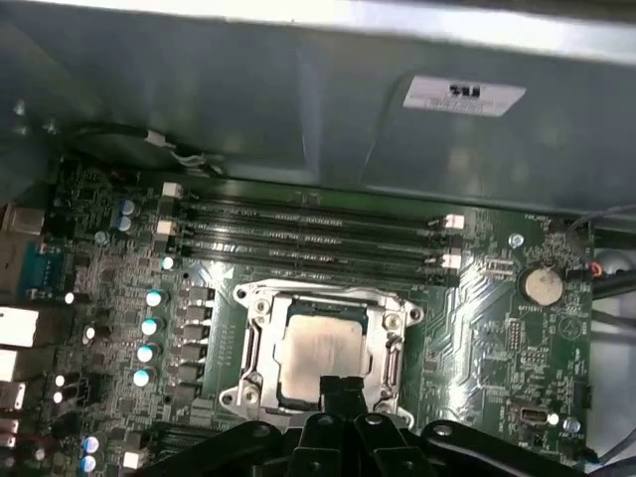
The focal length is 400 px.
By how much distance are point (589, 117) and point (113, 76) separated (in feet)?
0.488

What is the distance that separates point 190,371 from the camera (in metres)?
0.204

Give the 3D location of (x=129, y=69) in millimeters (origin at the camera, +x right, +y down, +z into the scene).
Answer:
(-59, -55, 124)

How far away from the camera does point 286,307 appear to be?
206 mm

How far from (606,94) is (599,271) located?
12.6 centimetres

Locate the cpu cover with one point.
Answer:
[328, 295]

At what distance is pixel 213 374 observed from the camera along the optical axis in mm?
209

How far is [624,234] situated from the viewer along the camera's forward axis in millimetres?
230

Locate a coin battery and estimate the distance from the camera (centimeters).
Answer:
[543,285], 20.8 centimeters

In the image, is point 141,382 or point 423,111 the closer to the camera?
point 423,111

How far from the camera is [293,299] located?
210 millimetres

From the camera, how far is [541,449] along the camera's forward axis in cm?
20.5

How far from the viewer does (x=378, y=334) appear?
0.205 m

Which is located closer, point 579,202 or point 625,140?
point 625,140

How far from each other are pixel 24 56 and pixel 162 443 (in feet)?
0.587

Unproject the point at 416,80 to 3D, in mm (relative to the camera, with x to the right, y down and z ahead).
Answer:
(27, -44, 106)

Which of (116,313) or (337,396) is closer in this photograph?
(337,396)

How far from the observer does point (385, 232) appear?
216mm

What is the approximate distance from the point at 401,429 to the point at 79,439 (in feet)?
0.601
